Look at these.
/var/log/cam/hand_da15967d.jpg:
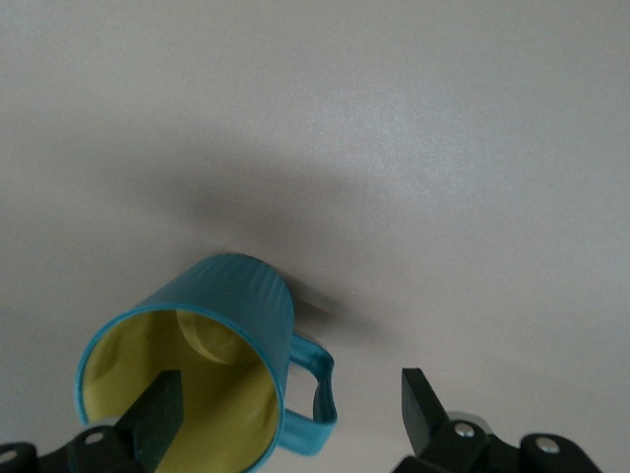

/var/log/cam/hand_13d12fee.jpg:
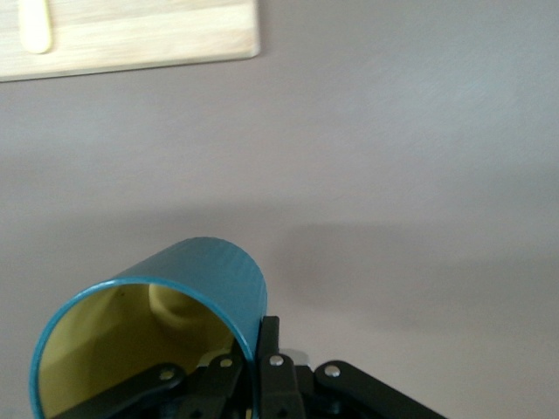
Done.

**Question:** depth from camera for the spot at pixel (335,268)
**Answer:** Maybe 29.2 centimetres.

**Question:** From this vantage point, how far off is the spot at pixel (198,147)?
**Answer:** That's 29.1 centimetres.

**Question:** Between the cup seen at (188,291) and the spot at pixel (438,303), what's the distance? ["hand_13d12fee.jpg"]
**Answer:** About 23.7 centimetres.

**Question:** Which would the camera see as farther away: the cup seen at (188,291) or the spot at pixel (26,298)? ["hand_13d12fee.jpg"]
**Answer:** That's the spot at pixel (26,298).

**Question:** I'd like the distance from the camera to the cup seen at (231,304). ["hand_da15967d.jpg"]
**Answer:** About 16.3 centimetres from the camera.

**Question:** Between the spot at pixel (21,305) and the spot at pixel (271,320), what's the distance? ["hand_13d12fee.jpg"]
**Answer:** My estimate is 30.8 centimetres.

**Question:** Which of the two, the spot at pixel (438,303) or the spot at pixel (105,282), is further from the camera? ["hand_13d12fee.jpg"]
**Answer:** The spot at pixel (438,303) is farther.

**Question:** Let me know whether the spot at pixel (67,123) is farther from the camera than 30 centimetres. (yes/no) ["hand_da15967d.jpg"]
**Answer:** no

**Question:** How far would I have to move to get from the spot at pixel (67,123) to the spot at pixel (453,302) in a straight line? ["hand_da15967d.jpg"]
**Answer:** About 25.1 centimetres apart.

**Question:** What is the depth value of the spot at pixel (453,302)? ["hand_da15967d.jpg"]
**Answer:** Around 23.4 centimetres.

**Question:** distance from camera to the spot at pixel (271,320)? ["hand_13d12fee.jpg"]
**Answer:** 15.3 centimetres from the camera.

